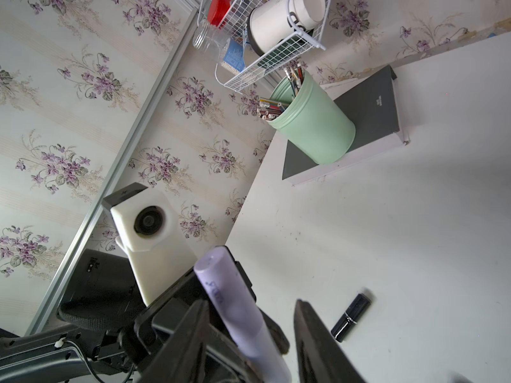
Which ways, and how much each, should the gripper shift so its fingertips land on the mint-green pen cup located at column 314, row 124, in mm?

Should be 117 mm to the right, 14 mm up and 332 mm forward.

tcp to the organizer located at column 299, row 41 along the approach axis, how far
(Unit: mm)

Close to 365 mm.

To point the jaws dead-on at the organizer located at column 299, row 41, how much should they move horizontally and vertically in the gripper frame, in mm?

Roughly 84 mm to the right and 135 mm up.

